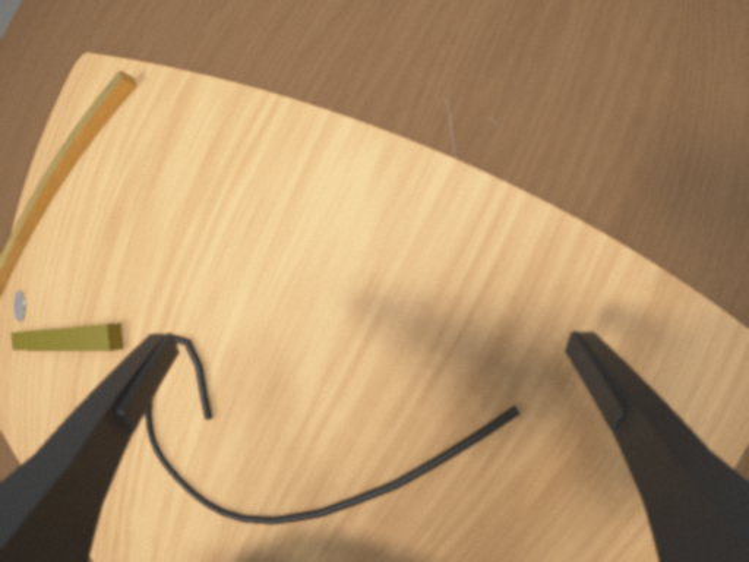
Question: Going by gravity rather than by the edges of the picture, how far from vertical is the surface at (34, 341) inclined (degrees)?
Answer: Around 90°.

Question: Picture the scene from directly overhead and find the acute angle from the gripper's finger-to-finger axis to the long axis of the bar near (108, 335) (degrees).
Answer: Around 6°.

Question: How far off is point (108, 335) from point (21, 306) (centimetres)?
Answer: Around 13 cm.

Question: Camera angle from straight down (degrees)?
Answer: Around 14°.

